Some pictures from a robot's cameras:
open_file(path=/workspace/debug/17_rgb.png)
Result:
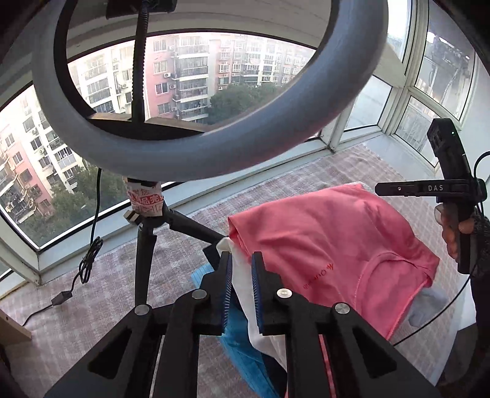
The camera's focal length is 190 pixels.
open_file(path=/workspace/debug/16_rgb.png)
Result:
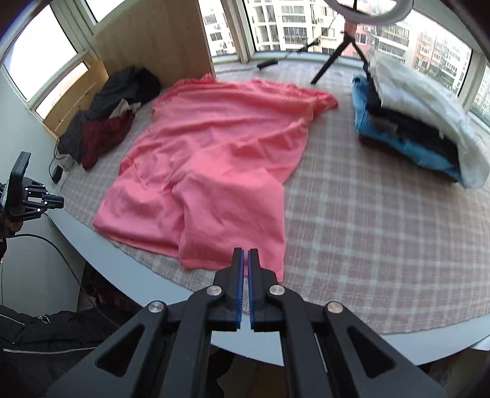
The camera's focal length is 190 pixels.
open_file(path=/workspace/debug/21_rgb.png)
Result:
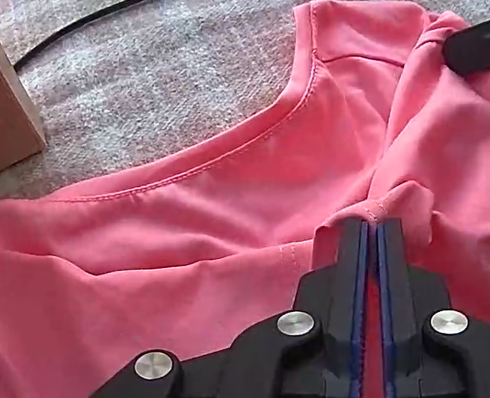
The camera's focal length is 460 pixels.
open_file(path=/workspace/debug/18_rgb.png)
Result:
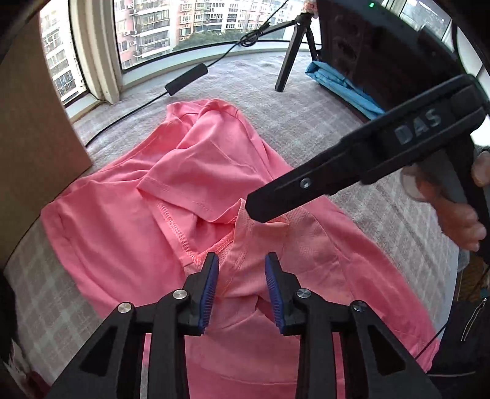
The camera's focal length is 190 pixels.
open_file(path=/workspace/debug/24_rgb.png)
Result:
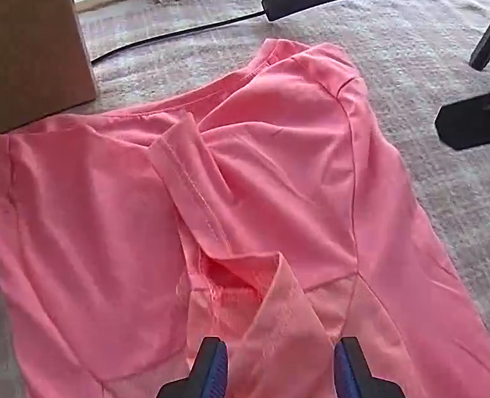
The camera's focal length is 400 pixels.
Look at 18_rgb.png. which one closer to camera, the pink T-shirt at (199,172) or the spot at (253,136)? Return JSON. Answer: {"estimate": "pink T-shirt at (199,172)"}
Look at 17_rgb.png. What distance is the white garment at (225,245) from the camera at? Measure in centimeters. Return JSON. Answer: {"estimate_cm": 17.5}
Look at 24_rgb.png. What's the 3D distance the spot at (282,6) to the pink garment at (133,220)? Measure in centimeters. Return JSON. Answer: {"estimate_cm": 21.2}
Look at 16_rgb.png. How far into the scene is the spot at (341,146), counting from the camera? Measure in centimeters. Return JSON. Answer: {"estimate_cm": 31.0}
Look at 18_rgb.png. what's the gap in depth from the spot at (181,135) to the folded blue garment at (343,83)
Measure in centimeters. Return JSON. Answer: {"estimate_cm": 7.6}
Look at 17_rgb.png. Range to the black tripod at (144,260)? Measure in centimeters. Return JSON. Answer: {"estimate_cm": 17.8}
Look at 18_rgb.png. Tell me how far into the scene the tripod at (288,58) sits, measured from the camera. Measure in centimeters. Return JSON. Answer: {"estimate_cm": 25.4}
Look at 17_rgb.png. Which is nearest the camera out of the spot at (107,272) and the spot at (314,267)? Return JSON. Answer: {"estimate": "spot at (314,267)"}
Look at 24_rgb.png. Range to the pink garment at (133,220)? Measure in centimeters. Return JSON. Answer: {"estimate_cm": 20.6}
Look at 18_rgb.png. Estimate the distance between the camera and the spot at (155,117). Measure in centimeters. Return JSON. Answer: {"estimate_cm": 22.6}
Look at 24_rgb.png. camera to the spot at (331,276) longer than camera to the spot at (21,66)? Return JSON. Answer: {"estimate": false}
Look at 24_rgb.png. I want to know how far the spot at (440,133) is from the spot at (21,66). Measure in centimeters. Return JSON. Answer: {"estimate_cm": 26.5}
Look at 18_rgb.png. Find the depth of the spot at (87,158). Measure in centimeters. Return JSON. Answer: {"estimate_cm": 17.3}
